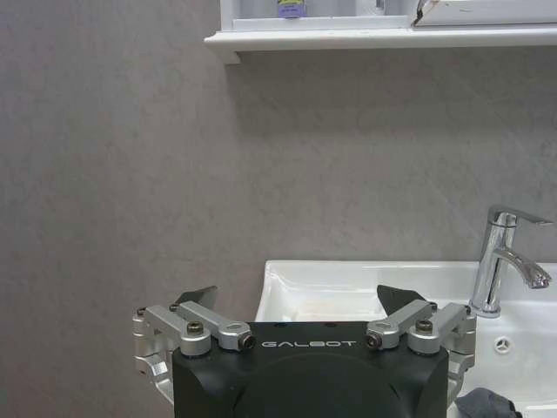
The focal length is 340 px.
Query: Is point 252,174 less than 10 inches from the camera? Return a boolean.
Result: false
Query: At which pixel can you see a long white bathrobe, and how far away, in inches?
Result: No long white bathrobe in view, so I can't say.
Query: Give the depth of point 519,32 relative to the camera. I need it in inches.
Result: The distance between the lens and point 519,32 is 18.0 inches.
